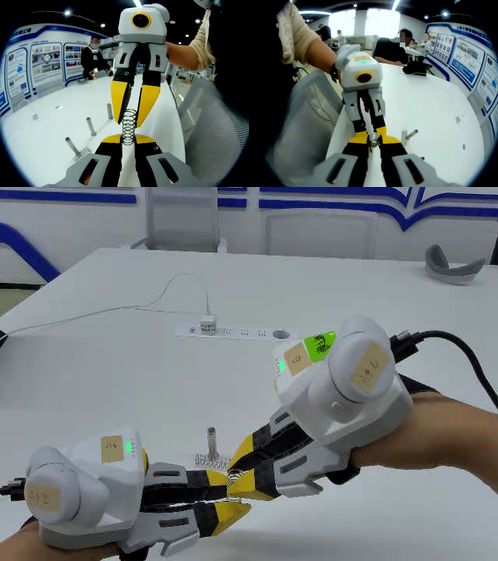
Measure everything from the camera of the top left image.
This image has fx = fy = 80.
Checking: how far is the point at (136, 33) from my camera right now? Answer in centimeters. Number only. 9.7
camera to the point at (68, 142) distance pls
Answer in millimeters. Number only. 113
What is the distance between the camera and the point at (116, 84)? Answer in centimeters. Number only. 9.5
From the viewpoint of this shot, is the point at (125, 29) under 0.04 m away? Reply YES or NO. NO
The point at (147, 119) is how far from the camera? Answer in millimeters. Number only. 272
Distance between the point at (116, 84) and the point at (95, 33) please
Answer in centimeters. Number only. 332.5
